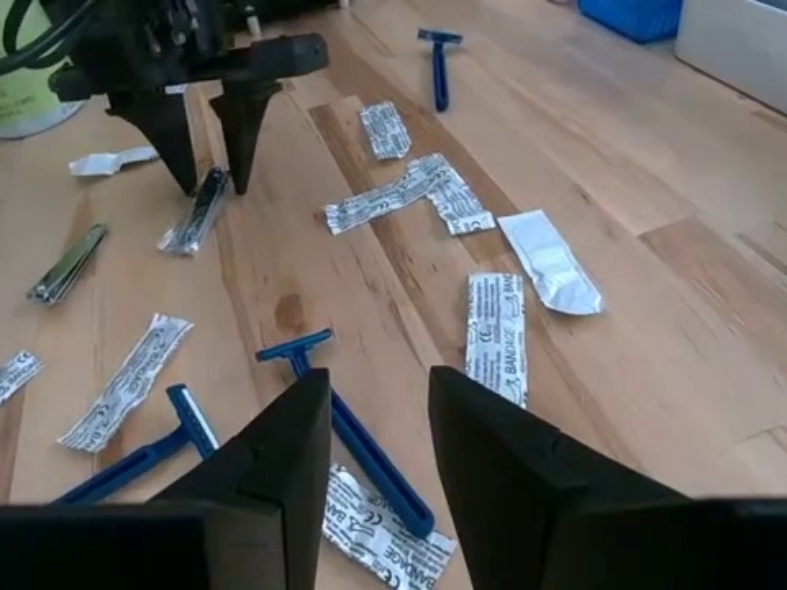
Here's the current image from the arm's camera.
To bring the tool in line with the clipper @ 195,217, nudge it left.
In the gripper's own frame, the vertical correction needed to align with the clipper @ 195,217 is 2.6 cm down.
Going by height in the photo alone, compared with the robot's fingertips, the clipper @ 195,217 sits higher.
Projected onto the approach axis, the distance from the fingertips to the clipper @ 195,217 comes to 27.5 cm.
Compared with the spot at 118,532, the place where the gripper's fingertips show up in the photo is higher.
